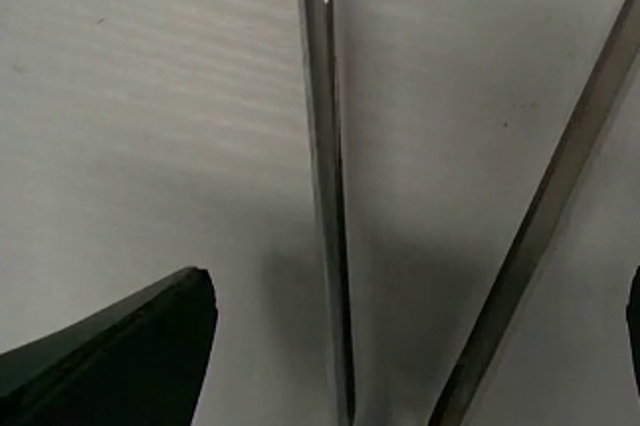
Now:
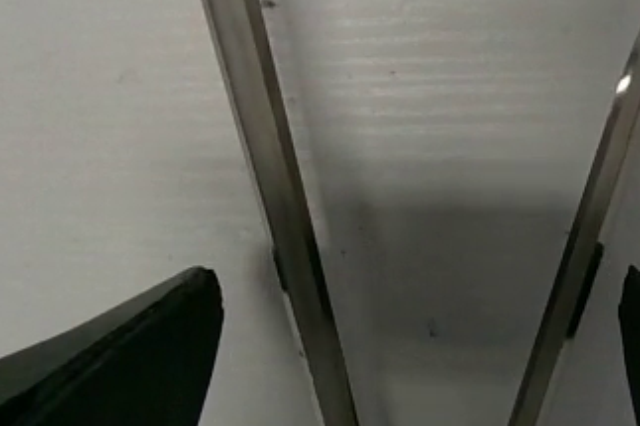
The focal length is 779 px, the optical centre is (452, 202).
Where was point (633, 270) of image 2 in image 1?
on the gripper
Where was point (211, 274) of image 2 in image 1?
on the gripper
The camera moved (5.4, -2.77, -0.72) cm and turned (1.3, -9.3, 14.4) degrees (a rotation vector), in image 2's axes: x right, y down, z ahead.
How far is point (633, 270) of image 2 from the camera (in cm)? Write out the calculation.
Same point in image 1: it moves with the camera, so can't triangulate
Estimated depth: about 14.7 cm
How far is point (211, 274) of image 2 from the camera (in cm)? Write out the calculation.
Same point in image 1: it moves with the camera, so can't triangulate
Estimated depth: about 14.6 cm
